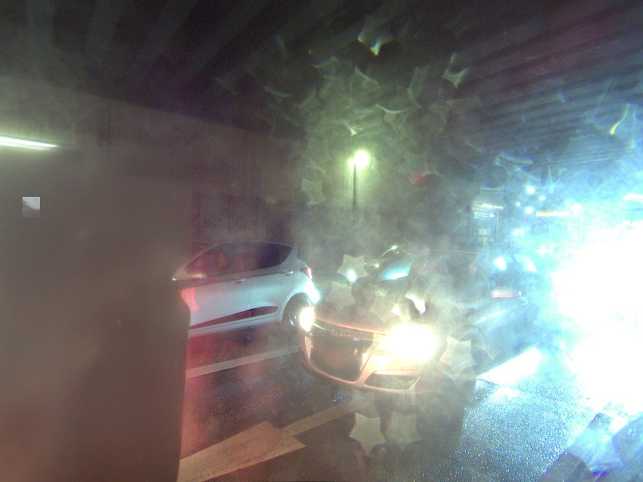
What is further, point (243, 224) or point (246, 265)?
point (243, 224)

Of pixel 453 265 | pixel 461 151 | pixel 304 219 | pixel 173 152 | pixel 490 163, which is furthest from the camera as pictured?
pixel 490 163

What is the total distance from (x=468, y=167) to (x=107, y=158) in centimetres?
1856

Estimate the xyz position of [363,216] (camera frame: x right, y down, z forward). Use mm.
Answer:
(1806, -1001, 17113)

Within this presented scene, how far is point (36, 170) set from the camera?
888 cm

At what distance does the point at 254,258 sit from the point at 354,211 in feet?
36.7

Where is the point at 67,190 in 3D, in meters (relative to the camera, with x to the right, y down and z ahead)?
(-6.09, -1.18, 9.32)

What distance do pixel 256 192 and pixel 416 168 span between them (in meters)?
9.78

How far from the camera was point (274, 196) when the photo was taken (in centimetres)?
1379

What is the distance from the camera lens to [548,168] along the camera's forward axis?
900 inches

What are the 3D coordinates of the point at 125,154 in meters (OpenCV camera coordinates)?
(-5.17, -2.22, 10.33)

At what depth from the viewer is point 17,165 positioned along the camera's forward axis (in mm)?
8649

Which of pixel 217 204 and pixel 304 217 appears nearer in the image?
pixel 217 204

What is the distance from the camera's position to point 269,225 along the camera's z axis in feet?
44.9

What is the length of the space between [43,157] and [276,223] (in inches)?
277

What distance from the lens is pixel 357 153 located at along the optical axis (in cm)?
1681

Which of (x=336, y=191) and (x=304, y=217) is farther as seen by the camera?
(x=336, y=191)

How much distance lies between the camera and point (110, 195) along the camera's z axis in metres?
10.1

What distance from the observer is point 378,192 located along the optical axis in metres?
17.8

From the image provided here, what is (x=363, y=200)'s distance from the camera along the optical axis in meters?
17.2

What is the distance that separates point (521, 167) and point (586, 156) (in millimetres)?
3621

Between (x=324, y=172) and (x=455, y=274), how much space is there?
10.6 m

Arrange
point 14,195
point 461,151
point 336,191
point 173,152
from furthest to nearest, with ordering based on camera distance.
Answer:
point 461,151 → point 336,191 → point 173,152 → point 14,195
